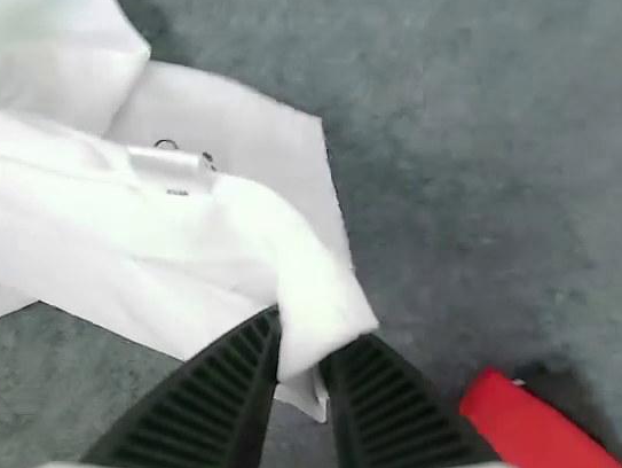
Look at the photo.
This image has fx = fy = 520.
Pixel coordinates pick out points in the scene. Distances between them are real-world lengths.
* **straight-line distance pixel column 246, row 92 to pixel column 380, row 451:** 22 centimetres
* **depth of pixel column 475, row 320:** 32 centimetres
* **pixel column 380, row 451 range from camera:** 9 centimetres
